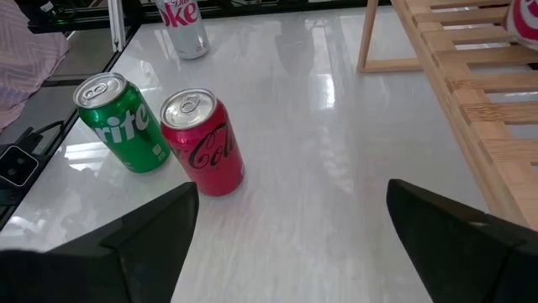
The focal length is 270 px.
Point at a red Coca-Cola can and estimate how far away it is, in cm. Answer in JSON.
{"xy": [197, 130], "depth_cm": 24.2}
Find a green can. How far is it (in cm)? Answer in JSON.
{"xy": [114, 112], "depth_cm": 28.0}
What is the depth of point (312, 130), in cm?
38.4
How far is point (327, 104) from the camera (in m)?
0.414
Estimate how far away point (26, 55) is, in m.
2.078
